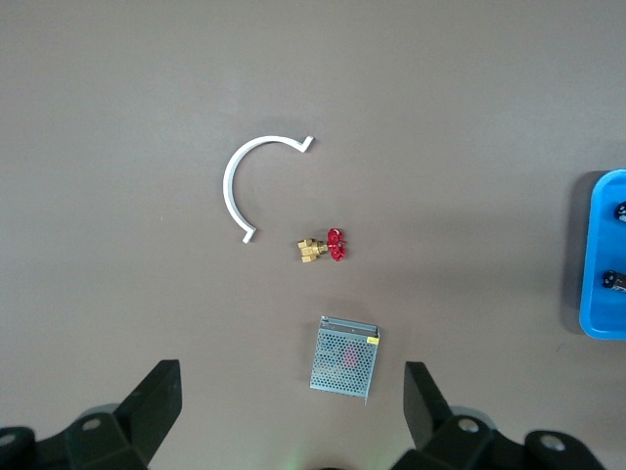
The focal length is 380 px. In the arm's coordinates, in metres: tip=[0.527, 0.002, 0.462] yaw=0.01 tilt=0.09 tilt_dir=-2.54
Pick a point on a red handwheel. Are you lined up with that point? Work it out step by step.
Red handwheel: pixel (335, 235)
Spot straight below the gripper: (331, 240)
Gap right in the picture ≈ 0.007 m
Gap up in the picture ≈ 0.007 m
Picture right, in the arm's axes = (cos(yaw), sin(yaw)) = (cos(0.01), sin(0.01)) = (1.000, 0.010)
Picture up, in the arm's axes = (-sin(yaw), cos(yaw)) = (-0.010, 1.000)
Move = gap right * picture right + gap up * picture up = 0.007 * (1.000, 0.010) + 0.007 * (-0.010, 1.000) = (0.007, 0.007) m
Target = tip + move = (0.527, 0.002) + (0.007, 0.007) = (0.534, 0.009) m
Distance to move = sqrt(0.007^2 + 0.007^2) = 0.010 m
Lined up (within 0.02 m)? 0.010 < 0.02, so yes
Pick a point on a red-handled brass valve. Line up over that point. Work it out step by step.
Red-handled brass valve: pixel (311, 249)
Spot straight below the gripper: (331, 240)
Gap right in the picture ≈ -0.033 m
Gap up in the picture ≈ -0.017 m
Picture right, in the arm's axes = (cos(yaw), sin(yaw)) = (cos(0.01), sin(0.01)) = (1.000, 0.010)
Picture up, in the arm's axes = (-sin(yaw), cos(yaw)) = (-0.010, 1.000)
Move = gap right * picture right + gap up * picture up = -0.033 * (1.000, 0.010) + (-0.017) * (-0.010, 1.000) = (-0.033, -0.017) m
Target = tip + move = (0.527, 0.002) + (-0.033, -0.017) = (0.494, -0.015) m
Distance to move = sqrt((-0.033)^2 + (-0.017)^2) = 0.037 m
Lined up already (within 0.02 m)? 0.037 >= 0.02, so no
